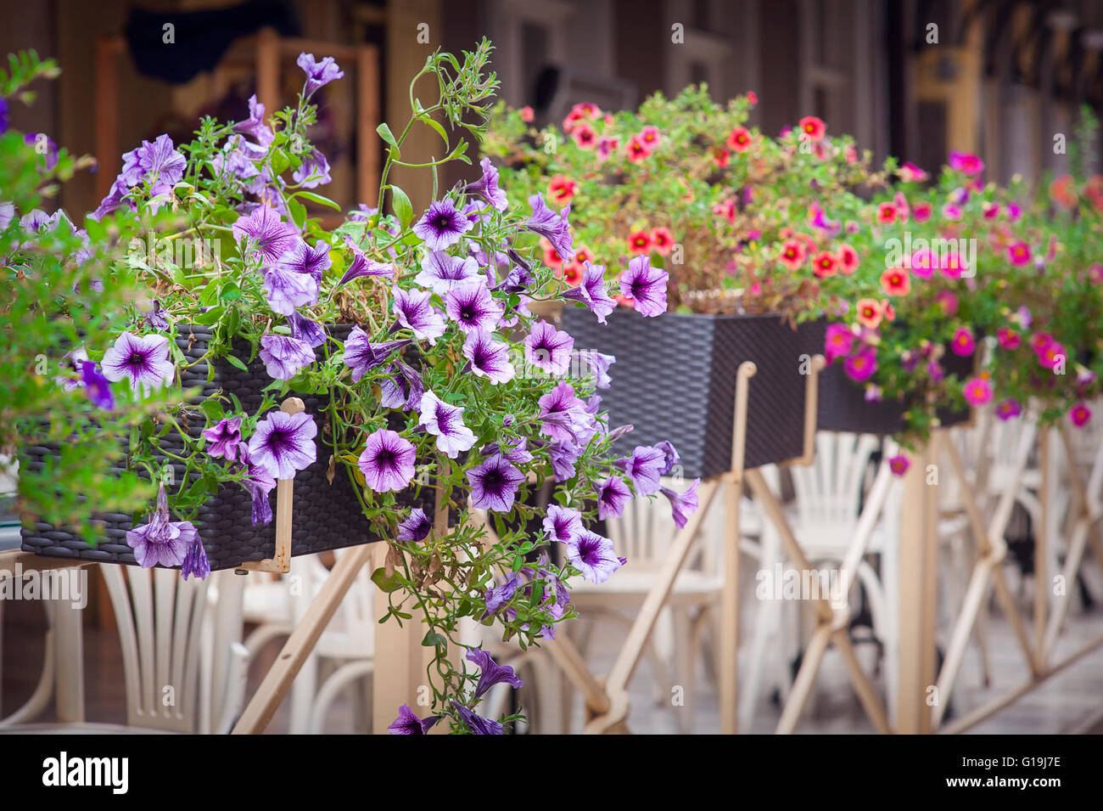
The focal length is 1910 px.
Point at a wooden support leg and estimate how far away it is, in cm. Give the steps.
Position in the image: (916, 598)
Edges: (915, 733), (934, 435)
Apparent size = √((934 − 915)² + (733 − 435)²) = 299 px
Actual size ≈ 49.7 cm
Distance from the camera = focal length × actual size ÷ apparent size = 1910 × 49.7 ÷ 299 = 317.5 cm
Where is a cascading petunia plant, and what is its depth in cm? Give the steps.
Position in the image: (382, 371)
Edges: (166, 139), (569, 614)
Apparent size = √((569 − 166)² + (614 − 139)²) = 623 px
Actual size ≈ 58.7 cm
Distance from the camera = focal length × actual size ÷ apparent size = 1910 × 58.7 ÷ 623 = 180.0 cm
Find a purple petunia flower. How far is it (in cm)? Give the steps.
Position in the image: (161, 537)
Edges: (144, 567), (168, 498)
Apparent size = √((168 − 144)² + (567 − 498)²) = 73 px
Actual size ≈ 6.3 cm
Distance from the camera = focal length × actual size ÷ apparent size = 1910 × 6.3 ÷ 73 = 164.8 cm
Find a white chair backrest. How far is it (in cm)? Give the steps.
Position in the image: (177, 648)
Edges: (153, 568), (202, 729)
Apparent size = √((202 − 153)² + (729 − 568)²) = 168 px
Actual size ≈ 23.7 cm
Distance from the camera = focal length × actual size ÷ apparent size = 1910 × 23.7 ÷ 168 = 269.4 cm
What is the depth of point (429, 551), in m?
1.82
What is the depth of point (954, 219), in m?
3.29
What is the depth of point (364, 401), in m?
1.77
